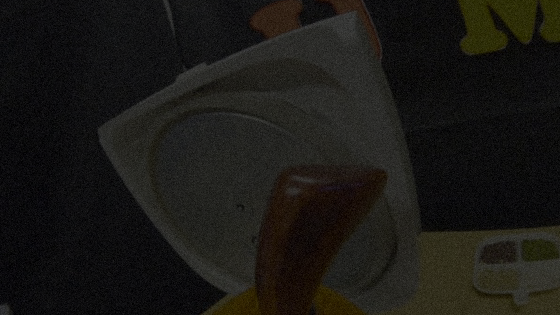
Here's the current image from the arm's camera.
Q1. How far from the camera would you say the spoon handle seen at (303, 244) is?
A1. about 8 cm

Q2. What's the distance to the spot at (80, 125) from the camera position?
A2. about 76 cm

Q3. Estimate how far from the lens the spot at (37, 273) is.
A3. about 57 cm

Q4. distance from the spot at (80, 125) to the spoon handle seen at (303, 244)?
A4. about 92 cm

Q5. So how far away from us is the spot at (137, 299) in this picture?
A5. about 78 cm

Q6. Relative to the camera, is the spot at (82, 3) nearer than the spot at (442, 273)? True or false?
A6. false

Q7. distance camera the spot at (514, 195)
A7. about 53 cm

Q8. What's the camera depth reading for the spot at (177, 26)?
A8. about 74 cm

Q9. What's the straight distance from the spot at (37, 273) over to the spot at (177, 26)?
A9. about 90 cm

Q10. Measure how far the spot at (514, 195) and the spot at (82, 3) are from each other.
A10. about 129 cm

